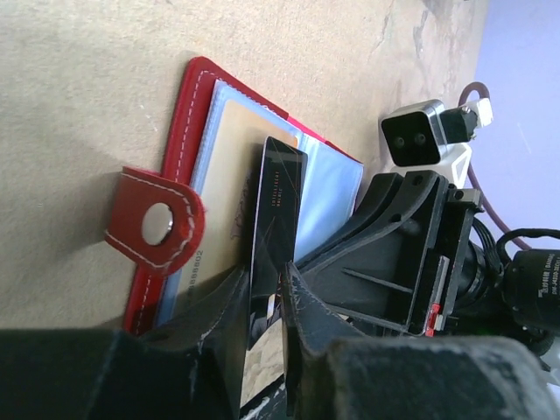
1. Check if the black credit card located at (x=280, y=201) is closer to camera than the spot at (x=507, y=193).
Yes.
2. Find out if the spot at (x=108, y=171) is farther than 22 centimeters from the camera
No.
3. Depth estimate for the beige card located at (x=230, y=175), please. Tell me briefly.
About 13.2 centimeters from the camera.
